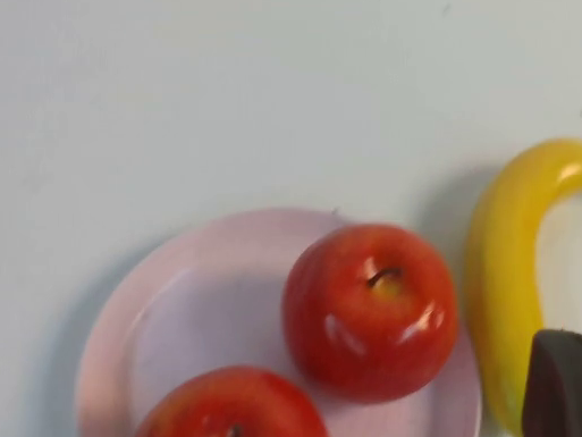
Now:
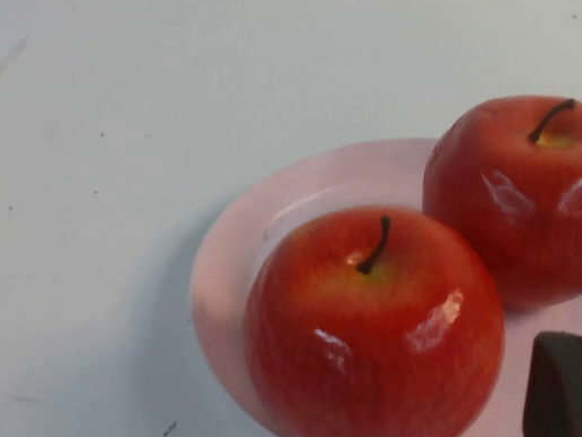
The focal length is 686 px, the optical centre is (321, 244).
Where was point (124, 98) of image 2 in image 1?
out of view
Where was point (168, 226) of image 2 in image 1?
[54, 304]
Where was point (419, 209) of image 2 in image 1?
[286, 276]
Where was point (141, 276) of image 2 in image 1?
[34, 366]
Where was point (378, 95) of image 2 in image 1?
[252, 125]
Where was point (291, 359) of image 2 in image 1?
out of view
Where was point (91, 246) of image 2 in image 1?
out of view
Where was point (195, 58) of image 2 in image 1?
[65, 71]
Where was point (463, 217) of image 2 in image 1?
[311, 352]
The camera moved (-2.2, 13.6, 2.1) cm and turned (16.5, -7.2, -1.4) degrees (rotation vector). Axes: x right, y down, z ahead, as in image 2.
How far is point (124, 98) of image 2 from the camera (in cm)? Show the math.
Same point in image 1: out of view, so can't triangulate
Depth by eye ≈ 40.2 cm
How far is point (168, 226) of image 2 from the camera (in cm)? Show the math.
Same point in image 1: (54, 304)
Lens distortion: small
With the camera's turn undone = (54, 304) rotated by (-16.5, 7.2, 1.4) degrees = (131, 501)
Disparity in y = 501 - 226 = 275 px
Pixels from centre = 501 - 244 = 257 px
Depth = (focal length * move down - pixels from centre * move ahead) / disparity = (686 * 13.6 - 257 * 2.1) / 275 = (9329.6 - 539.7) / 275 = 8789.9 / 275 = 32.0 cm
